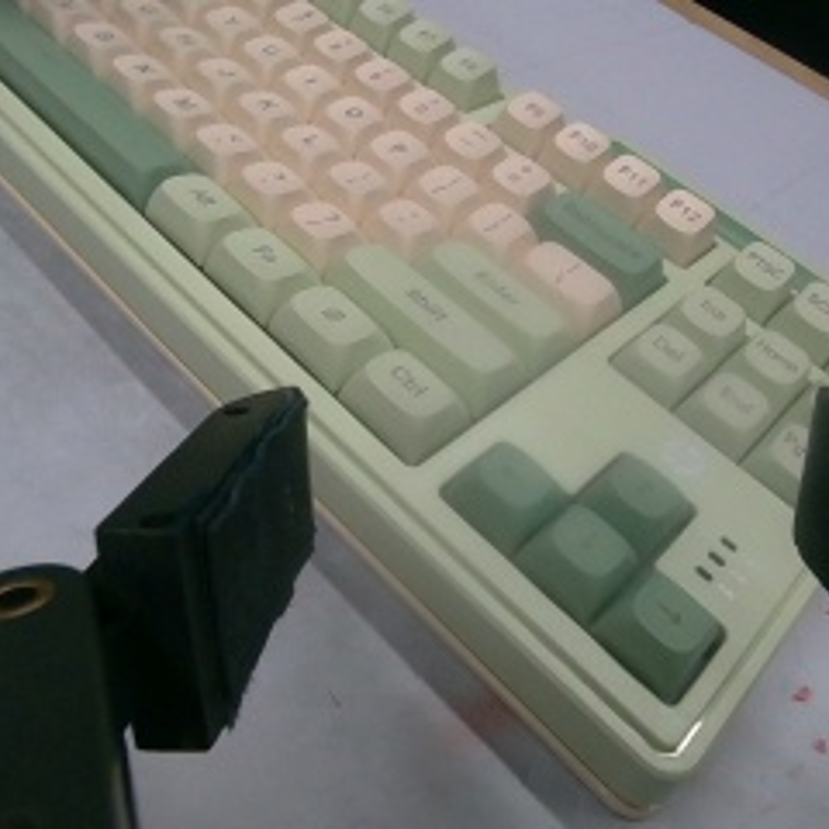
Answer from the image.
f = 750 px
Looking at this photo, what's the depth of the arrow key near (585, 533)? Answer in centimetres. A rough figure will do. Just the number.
14
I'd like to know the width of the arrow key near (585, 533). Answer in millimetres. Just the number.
16
